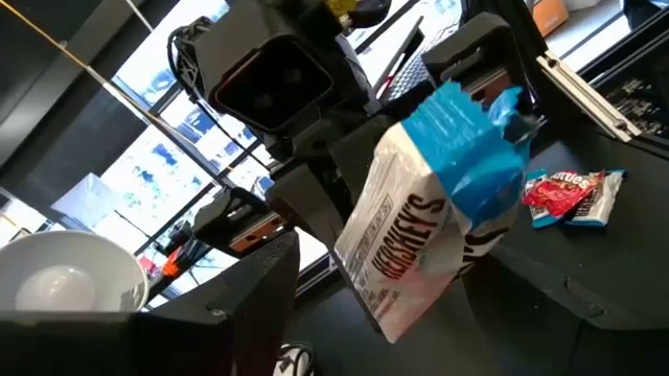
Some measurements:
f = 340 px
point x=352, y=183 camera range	14.4cm
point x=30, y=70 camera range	261.5cm
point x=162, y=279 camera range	209.1cm
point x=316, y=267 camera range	66.2cm
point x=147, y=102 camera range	296.5cm
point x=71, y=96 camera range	276.4cm
